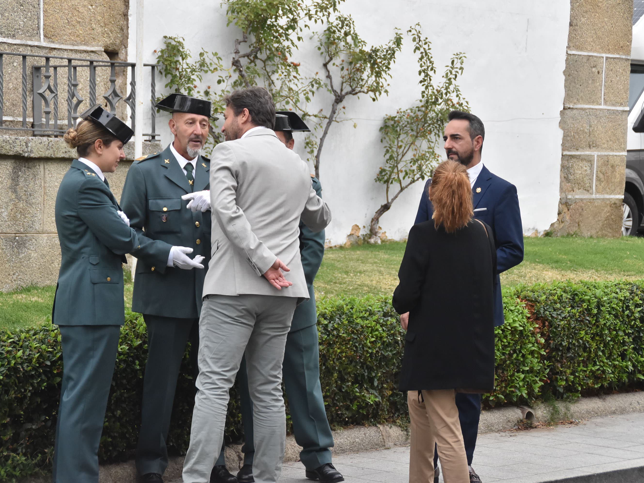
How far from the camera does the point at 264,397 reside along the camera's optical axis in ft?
23.9

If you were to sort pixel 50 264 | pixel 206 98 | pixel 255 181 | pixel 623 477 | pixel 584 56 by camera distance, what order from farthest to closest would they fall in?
pixel 584 56
pixel 206 98
pixel 50 264
pixel 623 477
pixel 255 181

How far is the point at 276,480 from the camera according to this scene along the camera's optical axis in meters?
7.40

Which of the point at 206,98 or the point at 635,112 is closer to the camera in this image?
the point at 206,98

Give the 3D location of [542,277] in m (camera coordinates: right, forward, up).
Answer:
(2.44, 17.23, -0.39)

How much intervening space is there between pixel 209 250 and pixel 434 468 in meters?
1.65

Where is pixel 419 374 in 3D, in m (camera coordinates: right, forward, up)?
(0.45, 7.28, -0.62)

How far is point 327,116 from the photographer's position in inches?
782

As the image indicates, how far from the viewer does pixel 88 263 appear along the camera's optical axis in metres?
7.25

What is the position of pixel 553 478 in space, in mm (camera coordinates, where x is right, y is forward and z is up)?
(1267, 8500, -1296)

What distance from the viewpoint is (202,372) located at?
707cm

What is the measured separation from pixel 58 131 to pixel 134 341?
20.8ft

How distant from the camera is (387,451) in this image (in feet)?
32.2

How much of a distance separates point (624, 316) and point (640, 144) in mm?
13371

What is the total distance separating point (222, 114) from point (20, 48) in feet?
12.0

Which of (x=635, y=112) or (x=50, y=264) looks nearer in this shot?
(x=50, y=264)

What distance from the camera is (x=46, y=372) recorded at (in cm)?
763

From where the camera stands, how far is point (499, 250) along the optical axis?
26.5 feet

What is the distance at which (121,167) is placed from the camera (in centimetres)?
1464

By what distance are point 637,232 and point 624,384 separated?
1558cm

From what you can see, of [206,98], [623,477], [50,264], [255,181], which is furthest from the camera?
[206,98]

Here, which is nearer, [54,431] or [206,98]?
[54,431]

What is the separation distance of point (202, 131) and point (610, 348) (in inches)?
183
